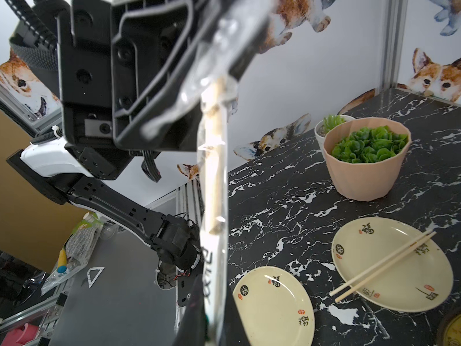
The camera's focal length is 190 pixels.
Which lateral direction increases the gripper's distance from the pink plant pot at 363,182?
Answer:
left
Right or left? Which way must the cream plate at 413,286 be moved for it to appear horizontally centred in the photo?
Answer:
left
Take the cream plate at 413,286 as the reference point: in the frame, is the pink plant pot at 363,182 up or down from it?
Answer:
up
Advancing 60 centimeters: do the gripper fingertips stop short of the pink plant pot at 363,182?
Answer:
no
